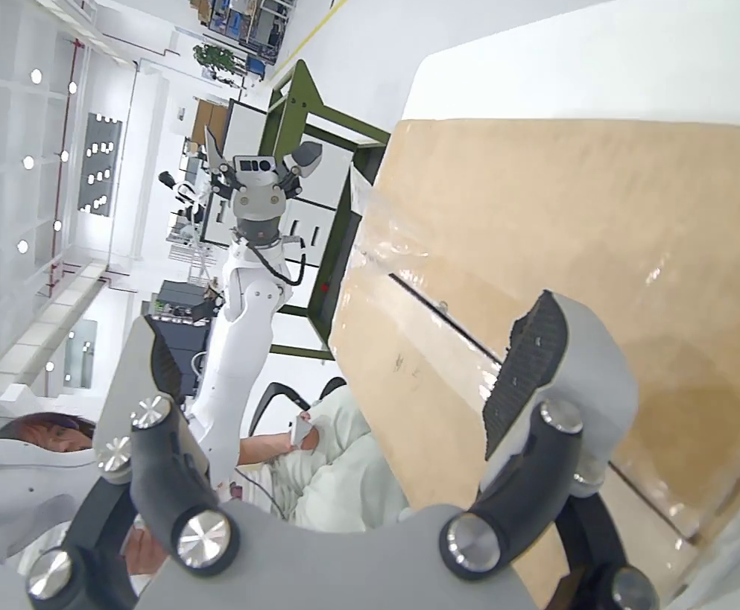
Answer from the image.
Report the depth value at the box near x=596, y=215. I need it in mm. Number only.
147
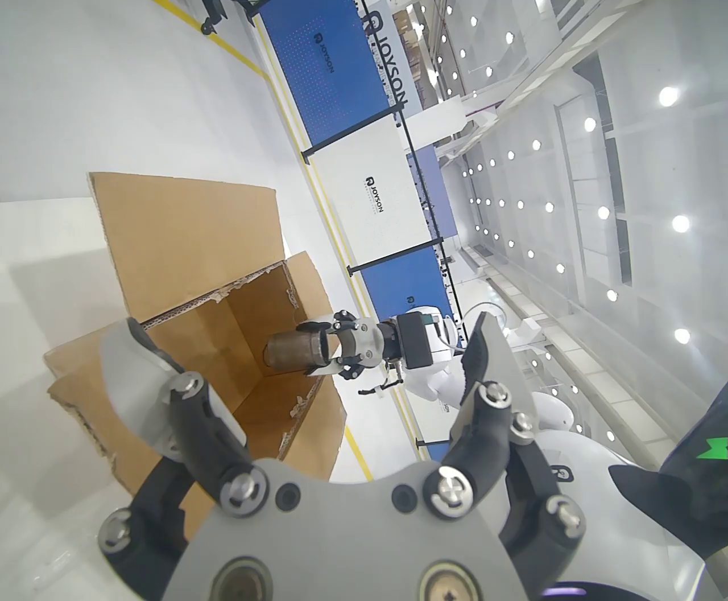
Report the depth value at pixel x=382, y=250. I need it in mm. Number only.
3083
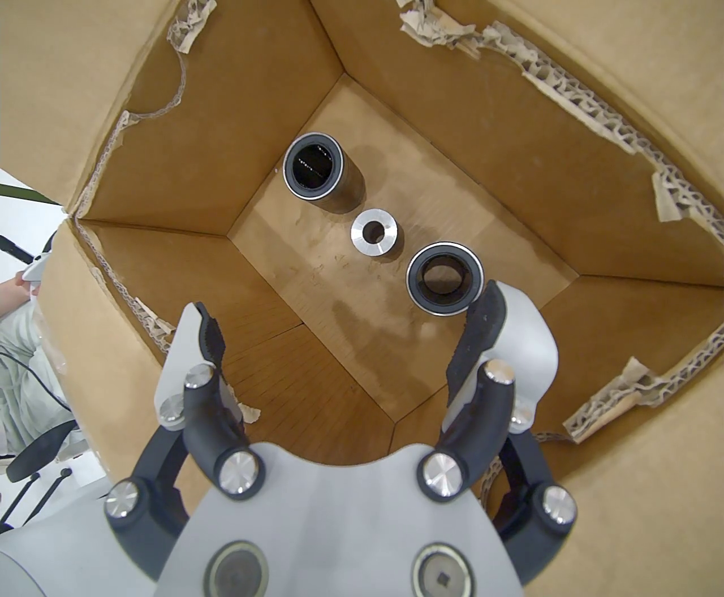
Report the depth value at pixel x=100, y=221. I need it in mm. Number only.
196
